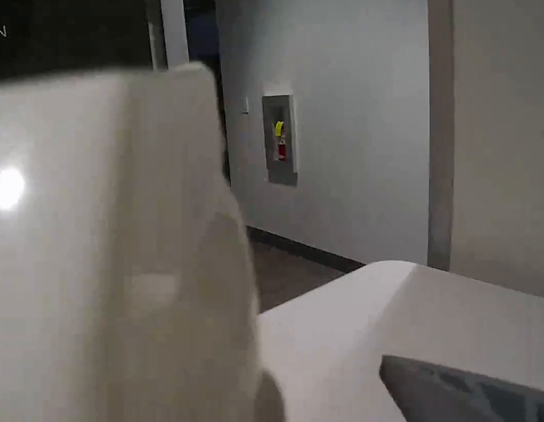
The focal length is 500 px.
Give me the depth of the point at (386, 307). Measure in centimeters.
58.7 cm
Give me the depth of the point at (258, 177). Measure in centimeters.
377.3 cm
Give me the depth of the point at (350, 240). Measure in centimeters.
310.2 cm
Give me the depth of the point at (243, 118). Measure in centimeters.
375.1 cm
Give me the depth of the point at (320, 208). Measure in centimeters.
326.1 cm
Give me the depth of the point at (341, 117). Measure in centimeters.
293.9 cm
